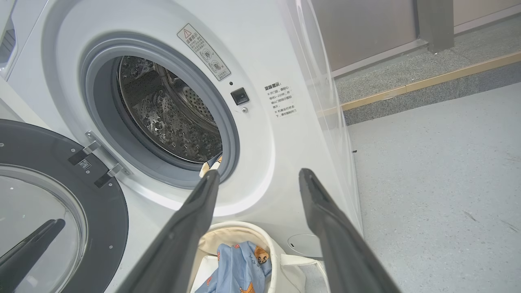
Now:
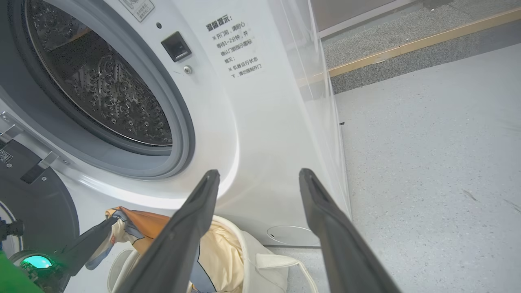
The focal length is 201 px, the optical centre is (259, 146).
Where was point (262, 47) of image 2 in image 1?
[297, 100]
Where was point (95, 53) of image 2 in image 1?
[153, 88]
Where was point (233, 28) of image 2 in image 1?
[281, 89]
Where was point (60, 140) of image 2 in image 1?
[129, 155]
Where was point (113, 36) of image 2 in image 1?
[200, 88]
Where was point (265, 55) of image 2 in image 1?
[299, 105]
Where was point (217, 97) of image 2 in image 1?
[261, 127]
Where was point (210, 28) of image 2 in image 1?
[266, 88]
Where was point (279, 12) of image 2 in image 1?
[308, 79]
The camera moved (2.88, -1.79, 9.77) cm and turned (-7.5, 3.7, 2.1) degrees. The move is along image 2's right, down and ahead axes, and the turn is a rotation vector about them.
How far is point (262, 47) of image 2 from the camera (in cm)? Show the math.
Match in image 1: (297, 100)
Lens distortion: small
With the camera's turn undone = (297, 100) rotated by (7.5, -3.7, -2.1) degrees = (283, 71)
Shift in y = 71 - 47 = 24 px
Pixels from centre = 71 - 146 = -75 px
Depth = (focal length * move down - pixels from centre * move ahead) / shift = (201 * (-1.79) - (-75) * 9.77) / 24 = (-359.79 - (-732.75)) / 24 = 372.96 / 24 = 15.5 cm
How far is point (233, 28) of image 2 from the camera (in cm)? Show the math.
Match in image 1: (281, 89)
Lens distortion: small
With the camera's turn undone = (281, 89) rotated by (7.5, -3.7, -2.1) degrees = (266, 59)
Shift in x = 266 - 233 = 33 px
Pixels from centre = 266 - 259 = 7 px
Depth = (focal length * move right - pixels from centre * move ahead) / shift = (201 * 2.88 - 7 * 9.77) / 33 = (578.88 - 68.39) / 33 = 510.49 / 33 = 15.5 cm
